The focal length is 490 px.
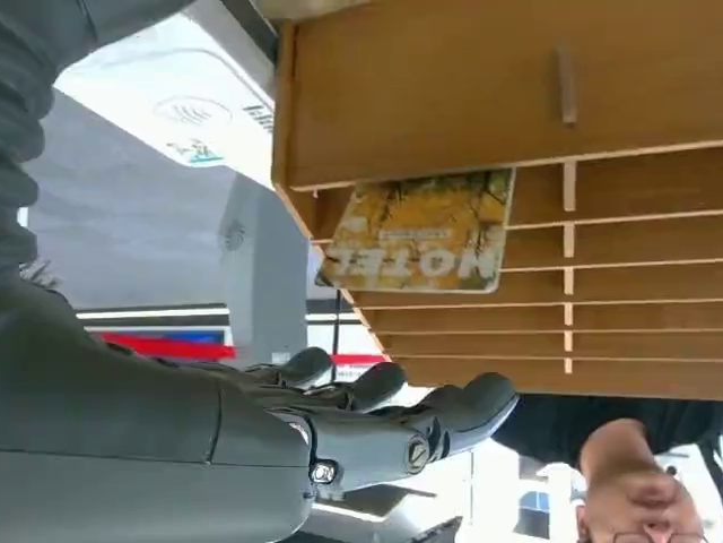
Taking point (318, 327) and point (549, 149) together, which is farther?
point (318, 327)

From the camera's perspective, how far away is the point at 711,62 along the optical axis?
4.87 inches

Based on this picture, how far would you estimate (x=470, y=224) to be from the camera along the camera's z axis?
0.442 feet

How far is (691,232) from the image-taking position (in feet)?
0.537

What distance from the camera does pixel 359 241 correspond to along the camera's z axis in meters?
0.145

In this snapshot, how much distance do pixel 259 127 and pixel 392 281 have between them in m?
0.114

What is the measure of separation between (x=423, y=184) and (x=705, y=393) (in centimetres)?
17.6

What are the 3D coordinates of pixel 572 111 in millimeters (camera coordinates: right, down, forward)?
(57, -44, 133)

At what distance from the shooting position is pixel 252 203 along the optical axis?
1.430 m

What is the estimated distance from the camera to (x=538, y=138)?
0.138m

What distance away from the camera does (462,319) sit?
9.10 inches

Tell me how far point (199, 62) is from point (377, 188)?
0.079 meters

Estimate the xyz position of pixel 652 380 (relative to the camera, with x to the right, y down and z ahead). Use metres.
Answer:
(0.137, 0.051, 0.228)

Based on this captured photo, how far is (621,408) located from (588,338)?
0.685 m

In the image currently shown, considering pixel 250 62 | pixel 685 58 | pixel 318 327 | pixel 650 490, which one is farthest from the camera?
pixel 318 327

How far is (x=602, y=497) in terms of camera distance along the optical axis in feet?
2.265

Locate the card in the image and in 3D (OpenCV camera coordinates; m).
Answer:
(425, 231), at (0.018, -0.011, 0.139)

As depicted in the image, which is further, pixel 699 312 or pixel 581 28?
pixel 699 312
